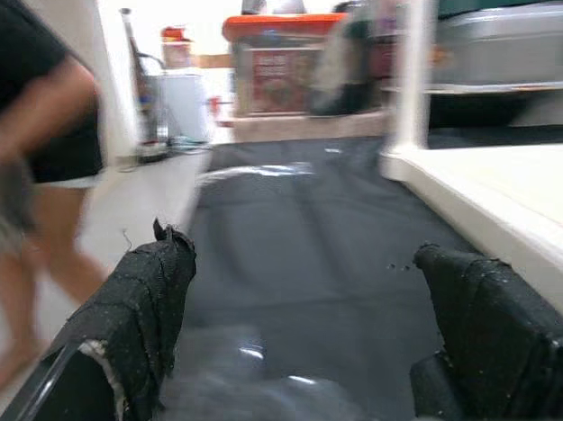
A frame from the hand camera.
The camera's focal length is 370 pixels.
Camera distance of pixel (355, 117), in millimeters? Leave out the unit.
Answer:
1096
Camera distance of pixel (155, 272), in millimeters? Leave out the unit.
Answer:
77
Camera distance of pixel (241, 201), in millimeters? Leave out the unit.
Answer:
458
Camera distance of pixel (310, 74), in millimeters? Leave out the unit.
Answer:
1059
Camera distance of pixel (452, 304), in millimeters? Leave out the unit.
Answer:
85
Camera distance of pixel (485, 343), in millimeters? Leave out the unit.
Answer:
73
